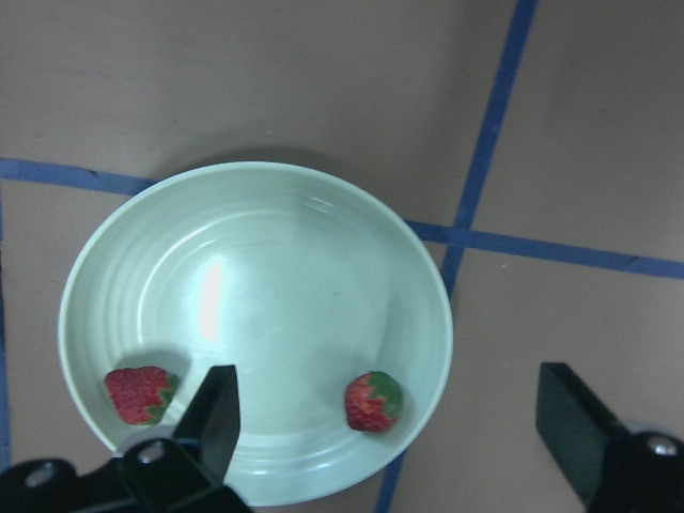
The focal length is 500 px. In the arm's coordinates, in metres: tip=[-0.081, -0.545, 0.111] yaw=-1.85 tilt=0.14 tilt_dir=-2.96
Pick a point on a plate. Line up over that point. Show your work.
Plate: pixel (271, 269)
Spot straight below the gripper: (364, 262)
Offset right in the image ~ -0.048 m
Offset up in the image ~ -0.002 m
Image right, in the arm's axes = (cos(yaw), sin(yaw)) = (cos(-1.85), sin(-1.85)) = (-0.276, -0.961)
Image up, in the arm's axes = (-sin(yaw), cos(yaw)) = (0.961, -0.276)
Move = offset right * image right + offset up * image up = -0.048 * (-0.276, -0.961) + (-0.002) * (0.961, -0.276) = (0.011, 0.047) m
Target = tip + move = (-0.081, -0.545) + (0.011, 0.047) = (-0.070, -0.498) m
Length of the move = sqrt(0.011**2 + 0.047**2) = 0.048 m
Lined up already (within 0.02 m)? 0.048 >= 0.02, so no
